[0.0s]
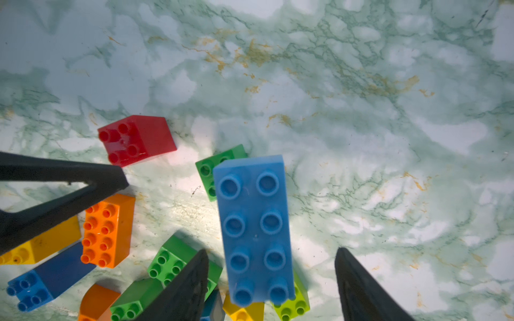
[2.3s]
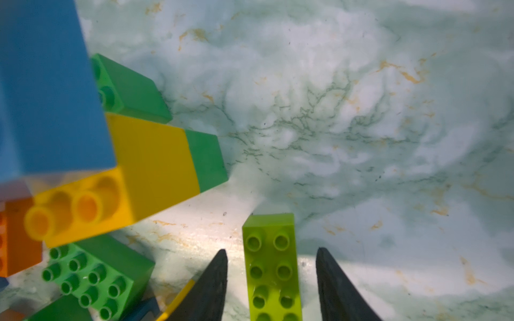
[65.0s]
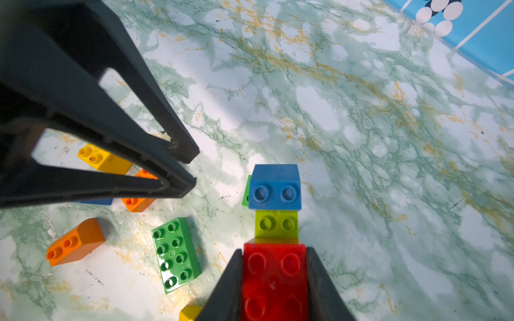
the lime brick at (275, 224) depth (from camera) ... 10.6 cm
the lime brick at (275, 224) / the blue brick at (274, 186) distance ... 2.1 cm
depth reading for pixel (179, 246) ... 19.1 cm
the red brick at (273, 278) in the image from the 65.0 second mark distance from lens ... 8.4 cm
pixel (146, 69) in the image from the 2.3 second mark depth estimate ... 13.2 cm
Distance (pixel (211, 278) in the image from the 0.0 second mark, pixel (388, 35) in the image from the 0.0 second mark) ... 26.3 cm
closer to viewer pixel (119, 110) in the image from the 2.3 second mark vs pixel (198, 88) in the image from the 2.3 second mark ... pixel (119, 110) in the image from the 2.3 second mark
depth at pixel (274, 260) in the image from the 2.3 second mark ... 9.0 cm
